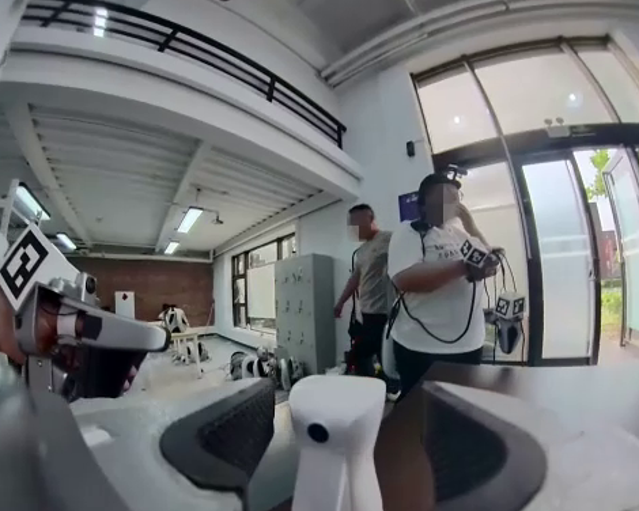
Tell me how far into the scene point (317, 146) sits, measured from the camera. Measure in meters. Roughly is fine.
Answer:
about 2.2 m
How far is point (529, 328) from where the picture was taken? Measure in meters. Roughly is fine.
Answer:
about 1.4 m
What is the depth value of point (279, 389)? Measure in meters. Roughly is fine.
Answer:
about 2.5 m
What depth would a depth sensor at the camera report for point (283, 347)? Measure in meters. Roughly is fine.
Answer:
about 3.0 m
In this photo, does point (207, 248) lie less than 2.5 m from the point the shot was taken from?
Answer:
no
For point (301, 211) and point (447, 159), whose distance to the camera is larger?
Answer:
point (301, 211)
